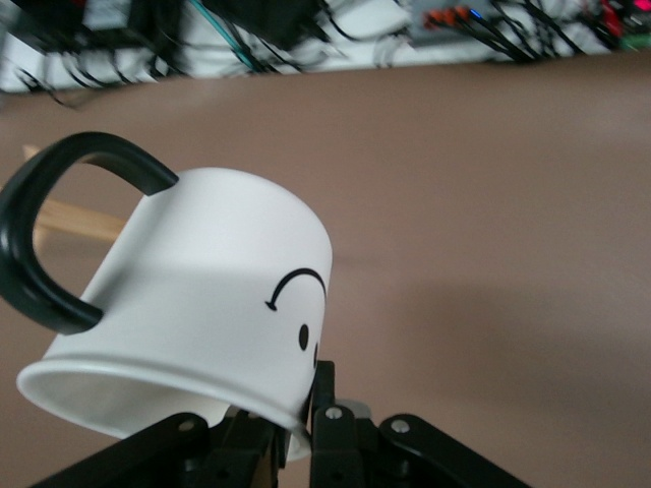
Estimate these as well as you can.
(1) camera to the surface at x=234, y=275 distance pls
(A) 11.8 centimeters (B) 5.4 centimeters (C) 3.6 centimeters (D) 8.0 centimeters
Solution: (A) 11.8 centimeters
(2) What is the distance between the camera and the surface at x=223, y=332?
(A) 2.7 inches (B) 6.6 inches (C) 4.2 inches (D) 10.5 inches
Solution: (C) 4.2 inches
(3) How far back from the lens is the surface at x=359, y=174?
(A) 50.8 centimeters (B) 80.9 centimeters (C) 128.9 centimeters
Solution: (A) 50.8 centimeters
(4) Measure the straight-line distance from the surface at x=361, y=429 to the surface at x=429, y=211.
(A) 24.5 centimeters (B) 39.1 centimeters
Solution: (B) 39.1 centimeters
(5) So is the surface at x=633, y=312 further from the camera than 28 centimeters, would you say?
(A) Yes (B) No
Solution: (A) Yes
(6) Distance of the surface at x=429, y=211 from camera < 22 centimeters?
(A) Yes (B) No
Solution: (B) No
